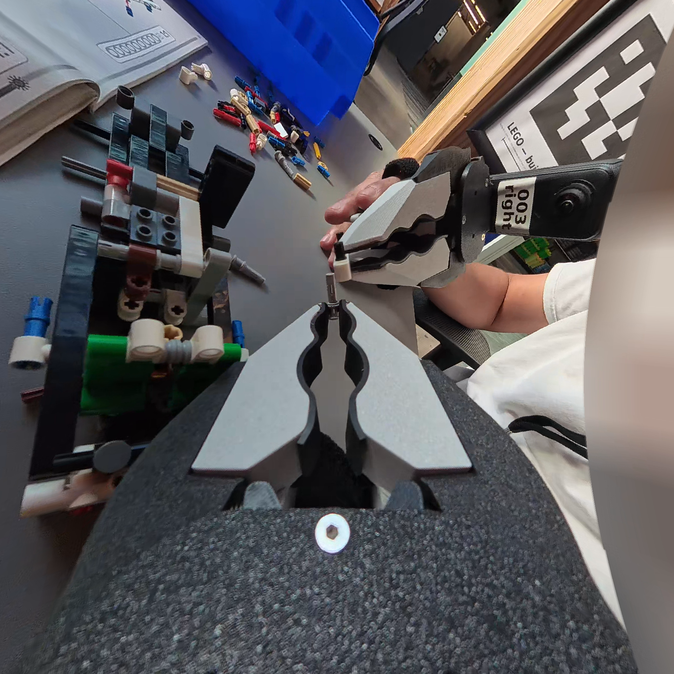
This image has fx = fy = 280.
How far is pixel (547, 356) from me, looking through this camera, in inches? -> Pixel (547, 356) sits about 12.8 in away.
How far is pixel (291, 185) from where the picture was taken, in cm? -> The depth is 26.6 cm.
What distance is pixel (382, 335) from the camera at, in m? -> Roughly 0.110 m from the viewpoint.
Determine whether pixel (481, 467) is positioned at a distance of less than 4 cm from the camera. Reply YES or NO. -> NO
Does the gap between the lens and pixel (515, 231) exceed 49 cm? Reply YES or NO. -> NO
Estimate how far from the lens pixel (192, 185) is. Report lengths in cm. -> Roughly 18.7 cm from the viewpoint.
